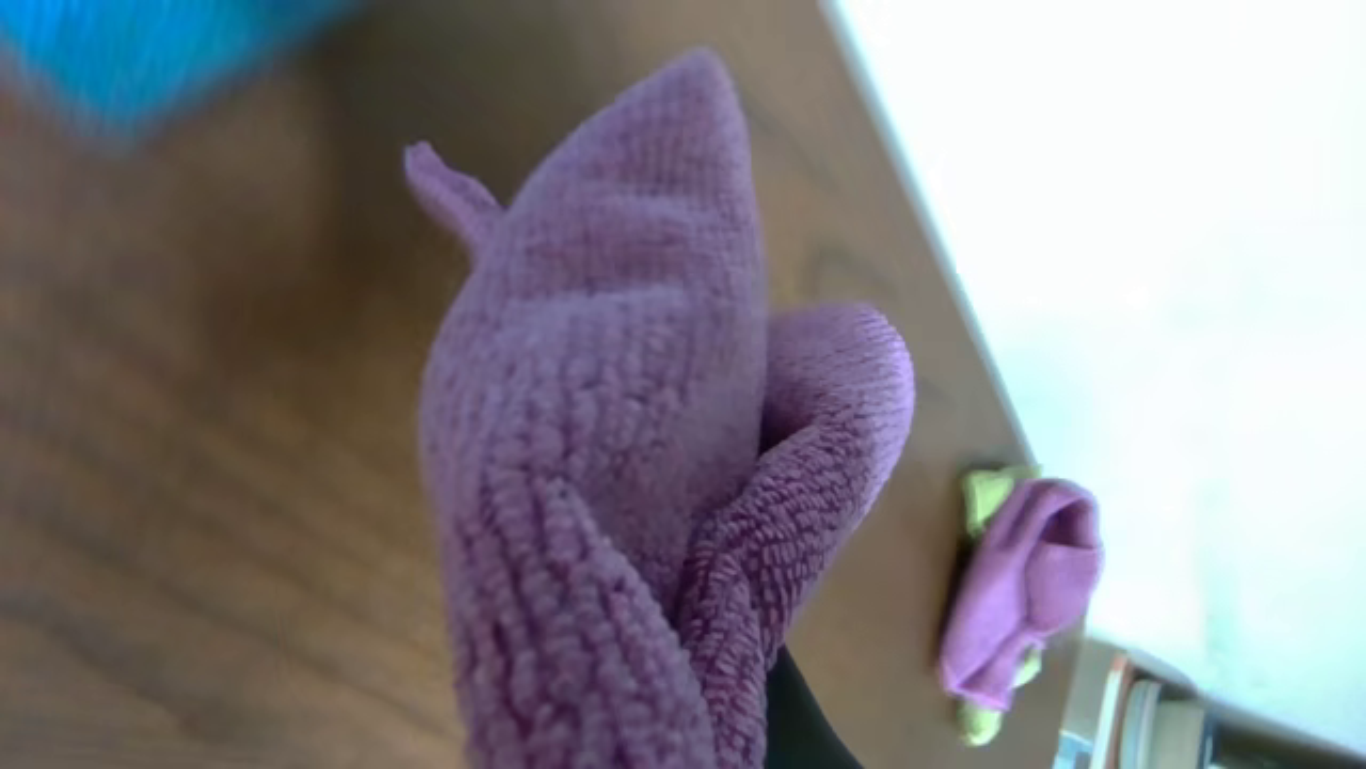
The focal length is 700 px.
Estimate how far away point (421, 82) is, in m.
0.180
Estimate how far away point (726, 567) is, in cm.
9.6
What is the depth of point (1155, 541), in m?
0.733
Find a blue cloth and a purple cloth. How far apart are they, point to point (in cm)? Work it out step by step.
Blue cloth: pixel (131, 54), depth ≈ 10.9 cm
Purple cloth: pixel (1031, 575), depth ≈ 48.3 cm
Difference in the image plane ≈ 37.8 cm
Depth difference = 48.3 − 10.9 = 37.4 cm
Straight-line distance = √(difference in the image plane² + depth difference²) = √(37.8² + 37.4²) = 53.2 cm
